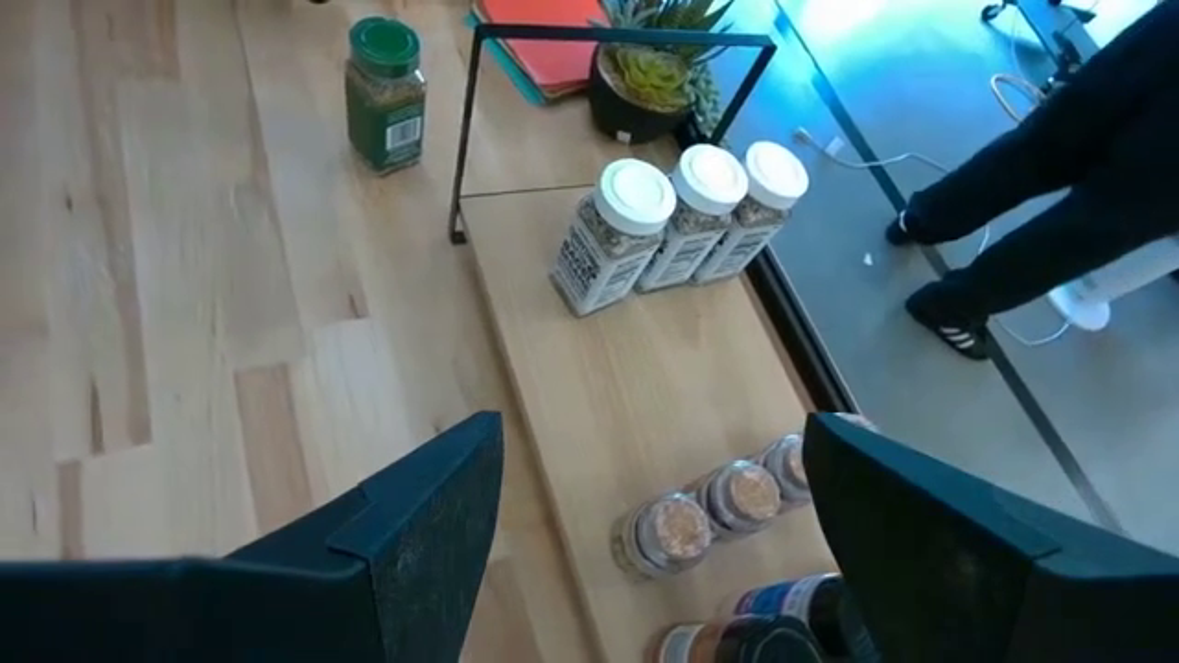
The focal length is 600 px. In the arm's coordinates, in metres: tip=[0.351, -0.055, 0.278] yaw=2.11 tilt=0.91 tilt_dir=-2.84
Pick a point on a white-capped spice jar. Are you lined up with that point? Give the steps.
White-capped spice jar: at (776, 172)
Where the gripper would land if lowered straight down: (476, 594)
Error right in the picture ≈ 0.143 m
Error up in the picture ≈ 0.234 m
Picture right, in the arm's axes = (cos(yaw), sin(yaw)) = (cos(2.11), sin(2.11)) = (-0.513, 0.858)
Picture up, in the arm's axes = (-sin(yaw), cos(yaw)) = (-0.858, -0.513)
Move = error right · picture right + error up · picture up = 0.143 · (-0.513, 0.858) + 0.234 · (-0.858, -0.513) = (-0.274, 0.003) m
New position = tip + move = (0.351, -0.055) + (-0.274, 0.003) = (0.077, -0.052) m
Length of the move = √((-0.274)² + 0.003²) = 0.274 m
Lined up (within 0.02 m)? 0.274 ≥ 0.02, so no
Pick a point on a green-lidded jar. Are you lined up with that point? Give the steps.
Green-lidded jar: at (382, 76)
Where the gripper would land if lowered straight down: (476, 594)
Error right in the picture ≈ -0.104 m
Error up in the picture ≈ 0.299 m
Picture right, in the arm's axes = (cos(yaw), sin(yaw)) = (cos(2.11), sin(2.11)) = (-0.513, 0.858)
Picture up, in the arm's axes = (-sin(yaw), cos(yaw)) = (-0.858, -0.513)
Move = error right · picture right + error up · picture up = -0.104 · (-0.513, 0.858) + 0.299 · (-0.858, -0.513) = (-0.203, -0.243) m
New position = tip + move = (0.351, -0.055) + (-0.203, -0.243) = (0.148, -0.298) m
Length of the move = √((-0.203)² + (-0.243)²) = 0.317 m
Lined up (within 0.02 m)? 0.317 ≥ 0.02, so no
